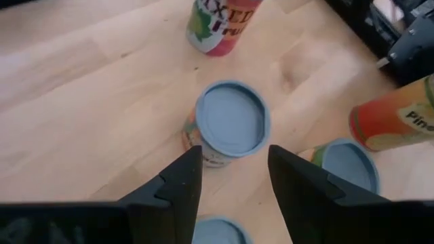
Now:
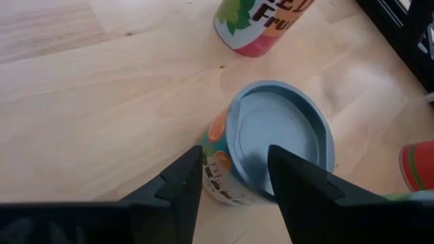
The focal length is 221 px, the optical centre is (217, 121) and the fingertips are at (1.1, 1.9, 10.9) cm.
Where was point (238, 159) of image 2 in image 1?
[208, 137]
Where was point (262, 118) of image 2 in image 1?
[222, 107]
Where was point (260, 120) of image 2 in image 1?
[221, 108]
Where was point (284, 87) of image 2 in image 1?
[235, 83]
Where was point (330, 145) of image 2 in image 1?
[268, 118]
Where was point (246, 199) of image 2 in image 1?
[224, 160]
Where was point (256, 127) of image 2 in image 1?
[218, 113]
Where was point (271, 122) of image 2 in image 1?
[228, 108]
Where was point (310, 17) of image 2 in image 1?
[266, 11]
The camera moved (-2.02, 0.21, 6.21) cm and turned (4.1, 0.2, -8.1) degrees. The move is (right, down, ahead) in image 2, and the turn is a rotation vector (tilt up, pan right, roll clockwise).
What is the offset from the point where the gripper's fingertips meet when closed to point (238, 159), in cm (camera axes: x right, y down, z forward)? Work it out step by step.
In image 1: (208, 137)
Lens distortion: small
Without the rotation = (208, 137) rotated by (-4.1, -0.2, 8.1) degrees = (204, 151)
Disparity in x = 204 - 238 = -34 px
Pixels from centre = 204 - 217 = -13 px
Depth = (focal length * move right - pixels from centre * move ahead) / disparity = (221 * (-2.02) - (-13) * 6.21) / (-34) = (-446.42 - (-80.73)) / (-34) = -365.69 / (-34) = 10.8 cm
Right of the camera = (x - centre x) * depth / focal length = (238 - 217) * 10.8 / 221 = 1.0 cm
Down from the camera = (y - centre y) * depth / focal length = (159 - 121) * 10.8 / 221 = 1.9 cm
Offset = (right, down, depth) - fingertips = (1.0, 1.9, 10.8) - (1.1, 1.9, 10.9) = (-0.1, 0.0, -0.1) cm
Is that point where the fingertips would close? yes
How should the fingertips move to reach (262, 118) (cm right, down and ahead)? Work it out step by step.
In image 1: (222, 107)
Lens distortion: small
Without the rotation = (222, 107) rotated by (-4.1, -0.2, 8.1) degrees = (222, 124)
Disparity in x = 222 - 262 = -40 px
Pixels from centre = 222 - 217 = 5 px
Depth = (focal length * move right - pixels from centre * move ahead) / disparity = (221 * (-2.02) - 5 * 6.21) / (-40) = (-446.42 - 31.05) / (-40) = -477.47 / (-40) = 11.9 cm
Right of the camera = (x - centre x) * depth / focal length = (262 - 217) * 11.9 / 221 = 2.4 cm
Down from the camera = (y - centre y) * depth / focal length = (118 - 121) * 11.9 / 221 = -0.2 cm
Offset = (right, down, depth) - fingertips = (2.4, -0.2, 11.9) - (1.1, 1.9, 10.9) = (1.3, -2.1, 1.0) cm
Is that point where the fingertips would close? no
